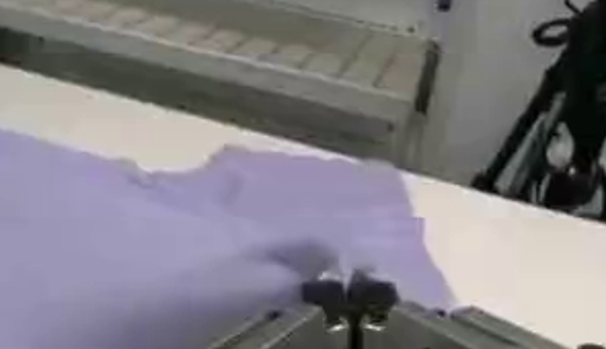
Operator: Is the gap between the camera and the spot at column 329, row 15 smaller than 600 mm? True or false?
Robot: False.
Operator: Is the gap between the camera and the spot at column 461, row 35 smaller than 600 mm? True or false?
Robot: False.
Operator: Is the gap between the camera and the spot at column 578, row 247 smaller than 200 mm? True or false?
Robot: False.
